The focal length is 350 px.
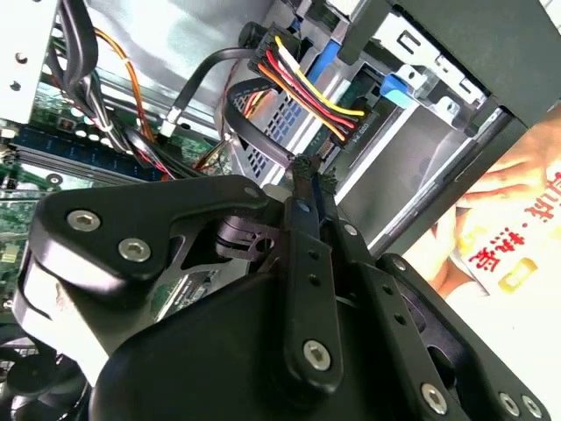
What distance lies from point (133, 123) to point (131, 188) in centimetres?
23.3

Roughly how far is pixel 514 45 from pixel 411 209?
0.101 meters

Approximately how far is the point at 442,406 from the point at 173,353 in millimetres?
50

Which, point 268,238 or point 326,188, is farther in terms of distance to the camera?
point 326,188

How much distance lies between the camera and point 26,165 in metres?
0.276

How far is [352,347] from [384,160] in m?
0.211

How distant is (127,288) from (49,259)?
0.016 m

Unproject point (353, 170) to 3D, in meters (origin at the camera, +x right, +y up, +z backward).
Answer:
(0.044, 0.022, -0.203)

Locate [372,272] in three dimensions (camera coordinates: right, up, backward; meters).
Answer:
(0.026, -0.018, -0.098)

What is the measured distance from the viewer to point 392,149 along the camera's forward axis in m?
0.263

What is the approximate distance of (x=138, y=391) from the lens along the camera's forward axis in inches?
2.03

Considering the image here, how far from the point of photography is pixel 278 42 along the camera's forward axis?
16.2cm

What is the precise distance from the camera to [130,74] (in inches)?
9.87

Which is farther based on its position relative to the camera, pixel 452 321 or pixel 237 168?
pixel 237 168

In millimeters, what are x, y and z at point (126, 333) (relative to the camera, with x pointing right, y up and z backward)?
(-30, -24, -67)

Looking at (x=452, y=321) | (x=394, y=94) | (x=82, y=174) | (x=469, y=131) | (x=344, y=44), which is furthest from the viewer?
(x=82, y=174)

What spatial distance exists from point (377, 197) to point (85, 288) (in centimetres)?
22.6

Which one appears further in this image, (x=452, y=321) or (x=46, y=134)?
(x=46, y=134)

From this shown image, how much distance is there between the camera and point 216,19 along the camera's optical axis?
0.268 meters

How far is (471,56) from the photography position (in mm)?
153

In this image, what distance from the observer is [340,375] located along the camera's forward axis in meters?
0.062

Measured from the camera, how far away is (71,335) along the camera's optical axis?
0.068 meters

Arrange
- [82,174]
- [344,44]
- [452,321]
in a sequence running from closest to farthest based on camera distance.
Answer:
[452,321]
[344,44]
[82,174]
